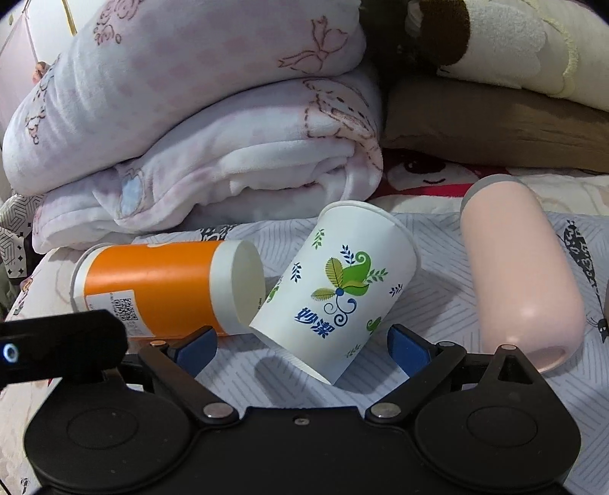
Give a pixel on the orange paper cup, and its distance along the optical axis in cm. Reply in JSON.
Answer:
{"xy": [167, 286], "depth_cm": 15.5}

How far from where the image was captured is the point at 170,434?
0.046m

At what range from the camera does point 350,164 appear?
0.232 meters

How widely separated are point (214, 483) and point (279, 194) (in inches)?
9.49

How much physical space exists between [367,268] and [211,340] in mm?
80

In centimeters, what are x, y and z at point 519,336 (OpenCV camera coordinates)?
(9.3, 3.0, 9.2)

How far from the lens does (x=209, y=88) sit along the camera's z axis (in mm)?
213

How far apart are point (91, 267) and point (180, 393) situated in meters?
0.163

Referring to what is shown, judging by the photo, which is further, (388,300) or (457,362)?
(388,300)

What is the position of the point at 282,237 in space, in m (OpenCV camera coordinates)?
(-0.016, -0.024, 0.242)

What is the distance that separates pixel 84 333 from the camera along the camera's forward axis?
65mm

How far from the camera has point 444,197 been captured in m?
0.244

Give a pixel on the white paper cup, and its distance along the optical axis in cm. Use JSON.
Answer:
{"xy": [334, 293], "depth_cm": 12.4}

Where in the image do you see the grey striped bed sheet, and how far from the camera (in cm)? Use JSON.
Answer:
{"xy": [437, 289], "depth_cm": 17.0}

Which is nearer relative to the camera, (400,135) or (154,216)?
(400,135)

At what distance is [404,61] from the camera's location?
28.7 cm

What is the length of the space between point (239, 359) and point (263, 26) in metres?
0.247

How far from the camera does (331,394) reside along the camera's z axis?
14.4 centimetres

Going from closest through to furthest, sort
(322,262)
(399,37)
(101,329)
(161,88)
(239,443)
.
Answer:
(239,443) < (101,329) < (322,262) < (161,88) < (399,37)

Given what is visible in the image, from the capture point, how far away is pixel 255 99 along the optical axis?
0.221 m
